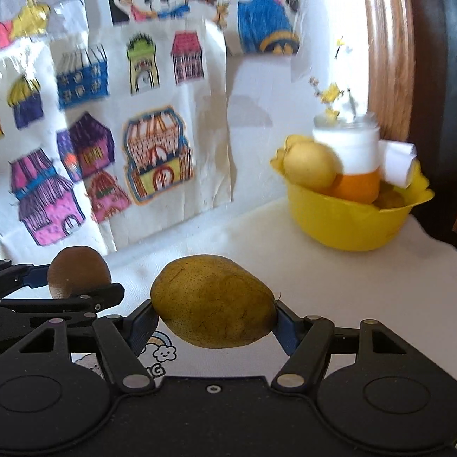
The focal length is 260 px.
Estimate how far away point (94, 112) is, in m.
0.227
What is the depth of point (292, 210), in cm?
33.9
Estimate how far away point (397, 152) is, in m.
0.266
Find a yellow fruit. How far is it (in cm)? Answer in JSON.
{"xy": [206, 297], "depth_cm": 11.5}
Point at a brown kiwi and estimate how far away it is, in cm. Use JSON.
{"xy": [79, 270], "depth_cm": 19.0}
